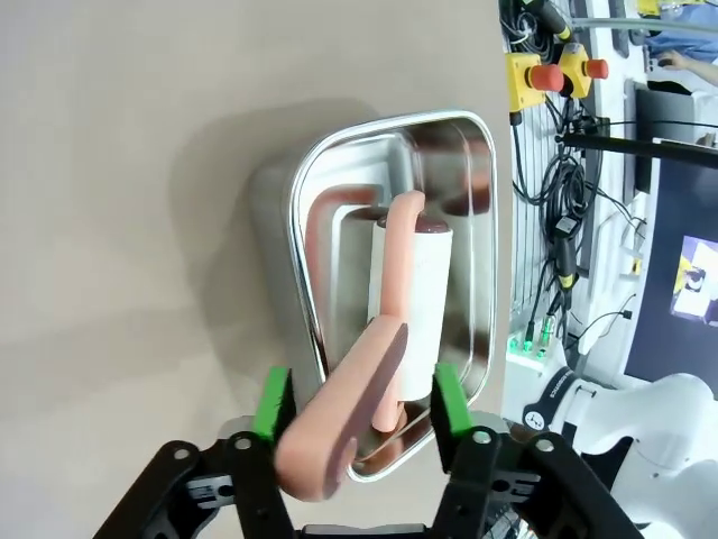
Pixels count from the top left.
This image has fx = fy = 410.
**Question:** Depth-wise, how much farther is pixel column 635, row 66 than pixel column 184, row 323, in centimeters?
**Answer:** 66.0 cm.

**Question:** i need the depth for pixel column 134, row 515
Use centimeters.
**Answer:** 7.2 cm.

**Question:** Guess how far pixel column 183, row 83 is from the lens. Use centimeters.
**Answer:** 14.8 cm.

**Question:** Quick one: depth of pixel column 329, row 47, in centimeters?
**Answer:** 18.7 cm.

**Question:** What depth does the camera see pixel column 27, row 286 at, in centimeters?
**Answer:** 12.5 cm.

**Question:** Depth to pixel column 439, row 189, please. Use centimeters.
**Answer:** 23.1 cm.

